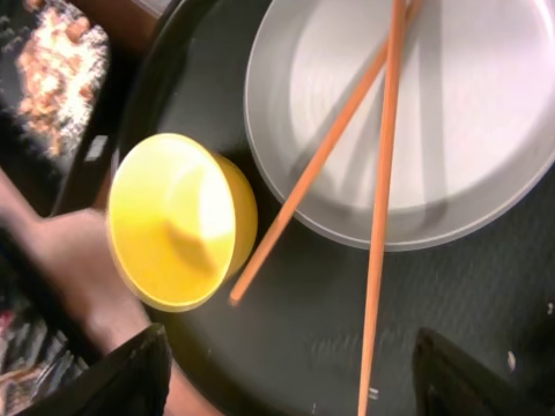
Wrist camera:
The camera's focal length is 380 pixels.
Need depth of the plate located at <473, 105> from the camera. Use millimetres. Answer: About 205 mm
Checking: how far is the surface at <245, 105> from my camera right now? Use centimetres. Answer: About 25.7 cm
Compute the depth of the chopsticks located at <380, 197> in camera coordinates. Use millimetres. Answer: About 212 mm
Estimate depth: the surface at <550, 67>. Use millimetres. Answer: About 179 mm
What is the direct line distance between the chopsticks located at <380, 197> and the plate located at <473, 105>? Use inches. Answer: About 2.8 in
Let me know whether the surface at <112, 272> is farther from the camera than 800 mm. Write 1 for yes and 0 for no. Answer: 0
